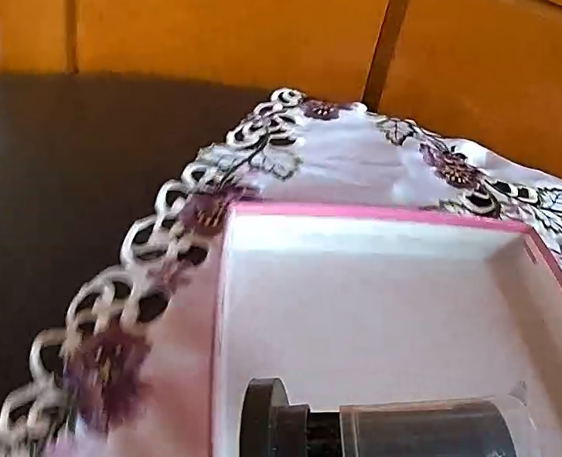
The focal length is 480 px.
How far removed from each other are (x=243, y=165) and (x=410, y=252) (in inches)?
5.70

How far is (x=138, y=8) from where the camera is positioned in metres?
0.504

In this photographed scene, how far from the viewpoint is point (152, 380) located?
20.9cm

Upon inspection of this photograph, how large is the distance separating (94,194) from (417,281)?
233 mm

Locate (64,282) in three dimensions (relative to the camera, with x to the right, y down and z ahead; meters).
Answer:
(-0.129, 0.023, 0.259)

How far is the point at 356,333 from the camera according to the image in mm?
231

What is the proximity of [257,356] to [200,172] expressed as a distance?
0.562 feet

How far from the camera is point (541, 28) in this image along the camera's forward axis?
39.1cm

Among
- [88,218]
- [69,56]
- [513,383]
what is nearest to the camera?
[513,383]

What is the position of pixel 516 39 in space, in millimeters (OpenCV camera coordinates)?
(213, -202, 408)

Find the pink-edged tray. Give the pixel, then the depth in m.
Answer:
(377, 244), 0.279 m

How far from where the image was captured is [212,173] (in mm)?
347

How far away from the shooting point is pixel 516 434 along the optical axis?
0.080 meters

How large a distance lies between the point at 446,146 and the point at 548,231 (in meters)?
0.131

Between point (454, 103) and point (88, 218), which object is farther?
point (454, 103)

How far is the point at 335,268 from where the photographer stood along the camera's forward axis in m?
0.268

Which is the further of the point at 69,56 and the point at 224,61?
the point at 69,56

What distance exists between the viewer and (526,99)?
0.438 metres
